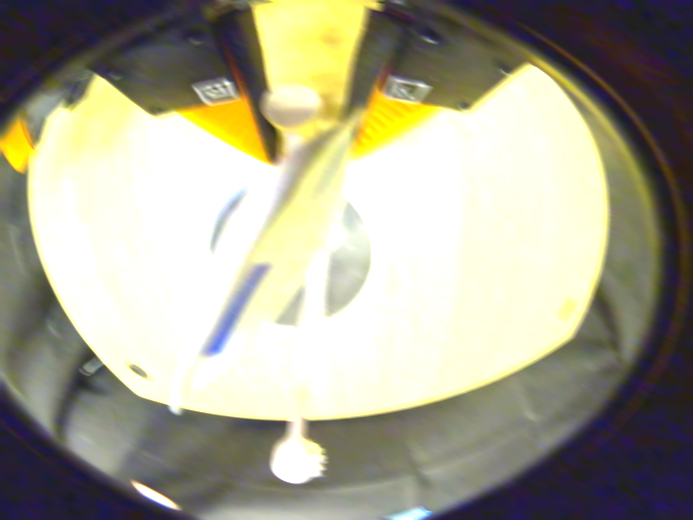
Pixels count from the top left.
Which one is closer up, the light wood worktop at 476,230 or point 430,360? Pretty sure it's the light wood worktop at 476,230.
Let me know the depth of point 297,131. The depth is 9.6 cm.
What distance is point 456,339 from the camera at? Maybe 28.7 cm.
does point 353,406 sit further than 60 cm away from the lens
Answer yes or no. no
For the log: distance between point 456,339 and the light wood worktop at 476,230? They're about 17.5 cm apart.
